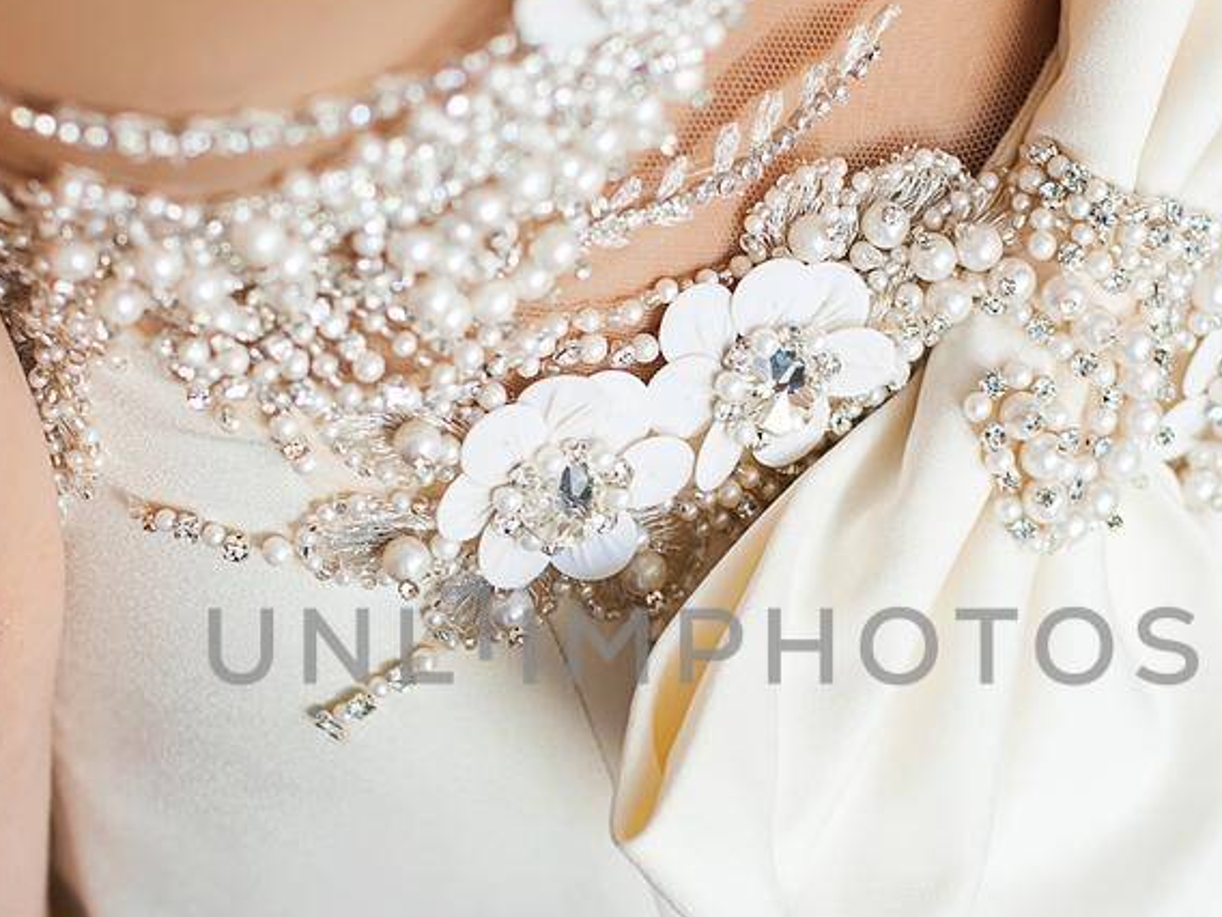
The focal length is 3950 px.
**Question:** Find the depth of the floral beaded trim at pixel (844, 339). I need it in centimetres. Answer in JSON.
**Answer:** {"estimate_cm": 80.7}

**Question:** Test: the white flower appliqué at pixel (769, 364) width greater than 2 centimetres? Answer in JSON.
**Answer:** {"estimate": true}

